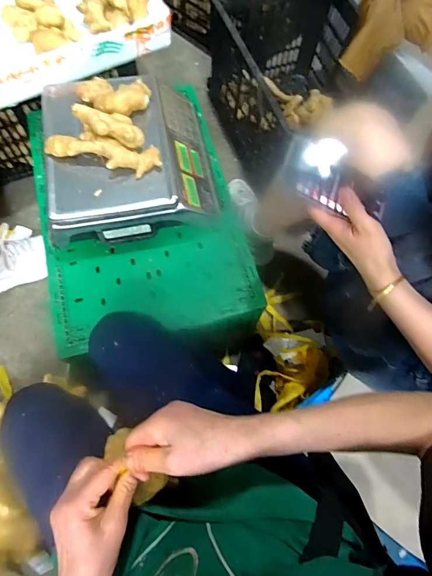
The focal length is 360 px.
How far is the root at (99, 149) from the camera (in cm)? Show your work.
Endpoints: (44, 144), (162, 165)
Actual span ~ 21.0 cm
Span in pixels = sqrt((162 - 44)**2 + (165 - 144)**2) = 120 px
Depth = focal length * actual span / span in pixels = 360 * 21.0 / 120 = 63.0 cm
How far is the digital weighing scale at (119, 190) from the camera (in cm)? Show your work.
Endpoints: (45, 162), (209, 162)
Actual span ~ 32.9 cm
Span in pixels = 209 - 45 = 164 px
Depth = focal length * actual span / span in pixels = 360 * 32.9 / 164 = 72.2 cm
